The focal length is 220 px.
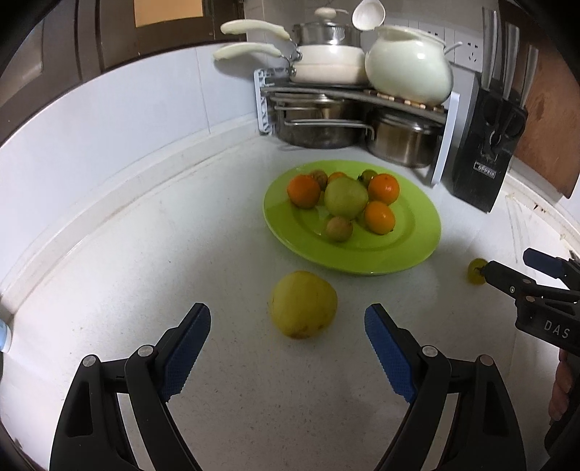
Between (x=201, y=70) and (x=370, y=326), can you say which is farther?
(x=201, y=70)

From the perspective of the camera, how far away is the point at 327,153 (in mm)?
404

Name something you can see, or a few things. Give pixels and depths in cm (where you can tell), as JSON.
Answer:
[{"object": "pot rack", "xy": [355, 120], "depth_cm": 37.6}, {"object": "green plate", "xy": [406, 250], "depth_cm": 20.4}, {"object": "black knife block", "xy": [486, 152]}, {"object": "large green fruit", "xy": [345, 198], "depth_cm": 22.5}, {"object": "small yellow-green fruit", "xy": [477, 271], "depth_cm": 17.3}, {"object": "big yellow-green fruit", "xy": [303, 304], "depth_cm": 14.1}]

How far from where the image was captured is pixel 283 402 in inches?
5.15

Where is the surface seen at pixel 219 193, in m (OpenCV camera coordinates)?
(-0.102, -0.079, 0.319)

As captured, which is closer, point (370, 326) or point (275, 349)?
point (370, 326)

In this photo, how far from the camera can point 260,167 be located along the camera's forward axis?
37.1 cm

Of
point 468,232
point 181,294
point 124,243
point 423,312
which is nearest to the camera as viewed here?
point 423,312

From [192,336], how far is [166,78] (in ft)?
1.39

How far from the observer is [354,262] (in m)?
0.20

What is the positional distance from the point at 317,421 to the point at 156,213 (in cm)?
33.4

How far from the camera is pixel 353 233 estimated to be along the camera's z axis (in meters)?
0.24

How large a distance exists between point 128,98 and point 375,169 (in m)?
0.43

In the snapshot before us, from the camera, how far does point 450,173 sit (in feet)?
1.17

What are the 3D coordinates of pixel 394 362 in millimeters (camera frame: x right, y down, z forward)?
(42, 46, 71)

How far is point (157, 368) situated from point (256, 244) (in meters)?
0.19

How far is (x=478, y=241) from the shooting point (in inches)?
8.81

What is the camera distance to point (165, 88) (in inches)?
11.11
